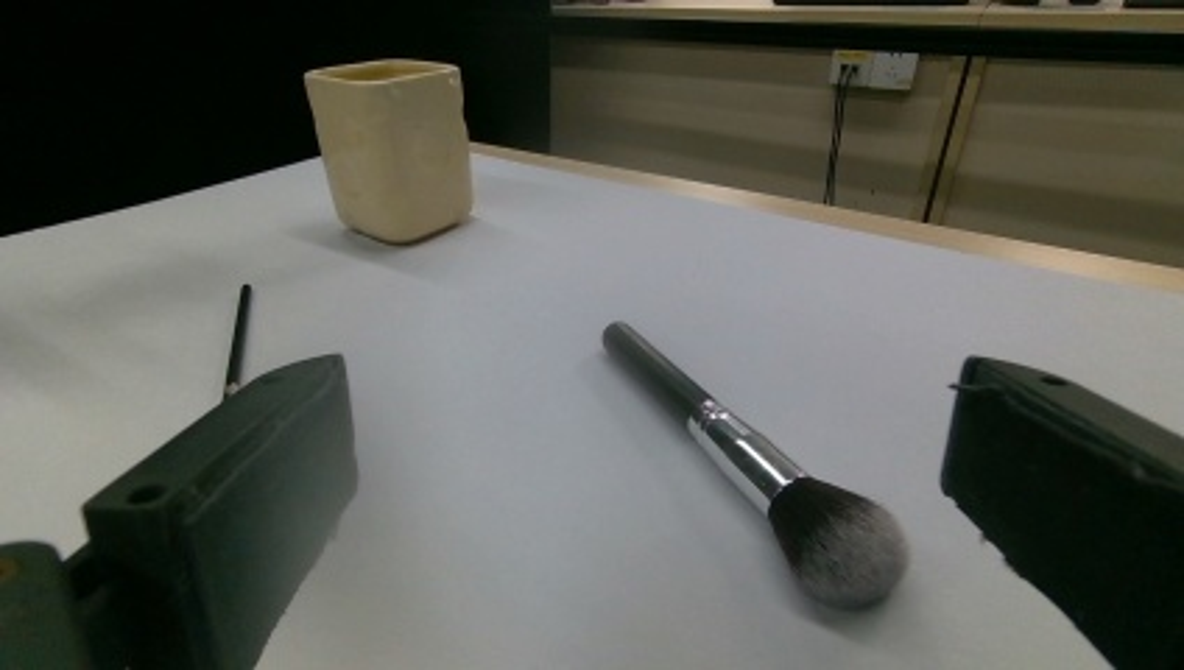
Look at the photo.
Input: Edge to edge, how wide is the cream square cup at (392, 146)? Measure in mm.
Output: 94 mm
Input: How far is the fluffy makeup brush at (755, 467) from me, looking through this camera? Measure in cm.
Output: 20.6 cm
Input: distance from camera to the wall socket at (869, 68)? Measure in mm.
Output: 1285 mm
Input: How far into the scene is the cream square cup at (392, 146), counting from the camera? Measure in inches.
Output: 15.0 in
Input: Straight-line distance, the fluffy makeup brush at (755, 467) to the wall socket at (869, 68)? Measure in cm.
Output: 135.2 cm
